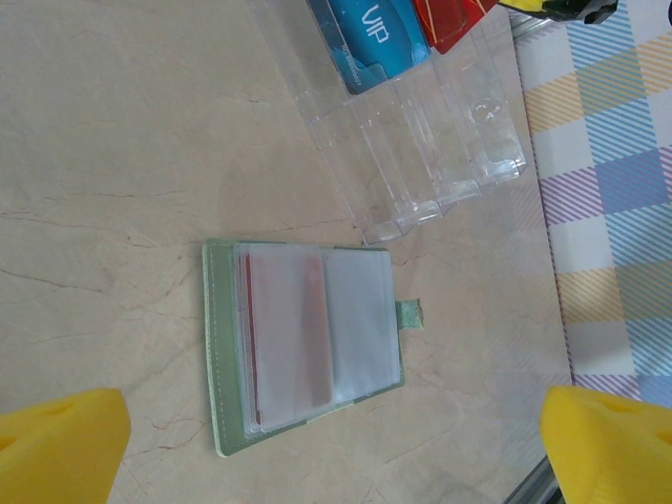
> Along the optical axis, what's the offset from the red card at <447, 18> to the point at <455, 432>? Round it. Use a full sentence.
The distance from the camera to the point at <455, 432> exceeds that to the red card at <447, 18> by 10 centimeters.
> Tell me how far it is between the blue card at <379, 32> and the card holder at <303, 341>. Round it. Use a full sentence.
Taking depth into account, the blue card at <379, 32> and the card holder at <303, 341> are 20 centimeters apart.
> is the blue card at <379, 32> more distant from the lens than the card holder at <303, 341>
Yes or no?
yes
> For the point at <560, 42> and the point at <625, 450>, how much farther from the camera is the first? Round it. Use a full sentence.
The distance from the camera to the point at <560, 42> exceeds that to the point at <625, 450> by 68 centimeters.
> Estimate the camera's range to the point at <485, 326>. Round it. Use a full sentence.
Judging by eye, the point at <485, 326> is 44 centimeters from the camera.
